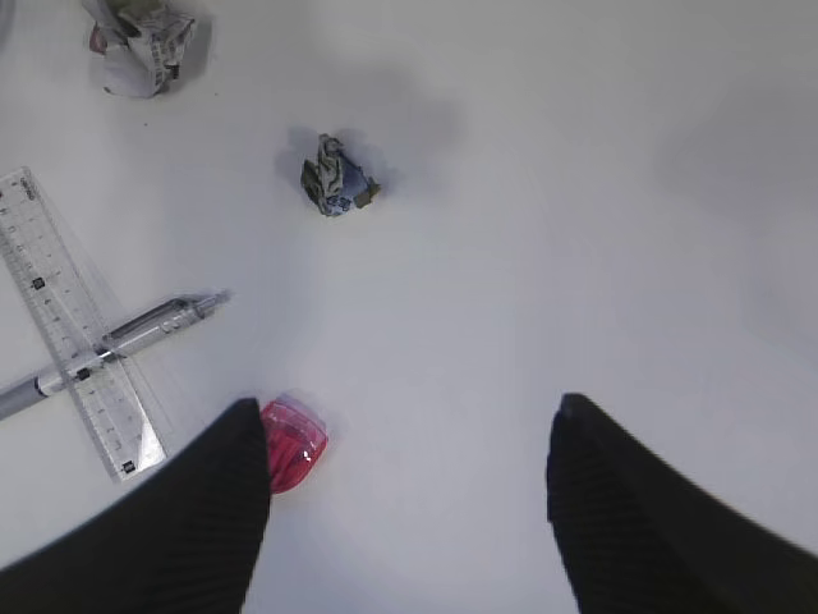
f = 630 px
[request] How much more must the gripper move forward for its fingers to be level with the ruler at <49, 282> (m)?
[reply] Still 0.190 meters.
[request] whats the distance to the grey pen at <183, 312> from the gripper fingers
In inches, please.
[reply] Roughly 8.7 inches.
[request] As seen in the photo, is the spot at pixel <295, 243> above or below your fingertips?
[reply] The spot at pixel <295, 243> appears above the fingertips in the photo.
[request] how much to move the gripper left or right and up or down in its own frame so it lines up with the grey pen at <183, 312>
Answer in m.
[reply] Shift 0.107 meters to the left and 0.070 meters down.
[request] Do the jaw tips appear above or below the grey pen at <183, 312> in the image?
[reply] In the image, the jaw tips are below the grey pen at <183, 312>.
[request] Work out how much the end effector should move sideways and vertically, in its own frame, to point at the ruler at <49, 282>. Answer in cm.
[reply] In the end effector's frame, pointing the fingers straight at the ruler at <49, 282> calls for a shift of 17.3 centimeters to the left and 5.6 centimeters down.
